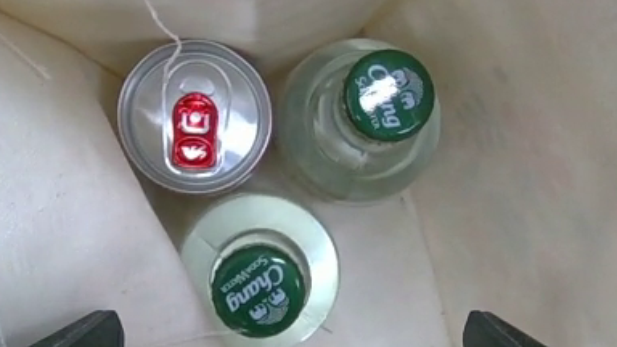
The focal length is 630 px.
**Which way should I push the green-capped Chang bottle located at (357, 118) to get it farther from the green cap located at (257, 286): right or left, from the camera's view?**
Right.

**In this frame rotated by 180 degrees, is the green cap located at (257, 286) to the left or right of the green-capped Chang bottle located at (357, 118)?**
Right.

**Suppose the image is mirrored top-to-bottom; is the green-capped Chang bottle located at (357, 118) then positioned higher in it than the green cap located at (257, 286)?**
No.

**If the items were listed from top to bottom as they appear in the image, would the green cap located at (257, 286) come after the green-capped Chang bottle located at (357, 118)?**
Yes.

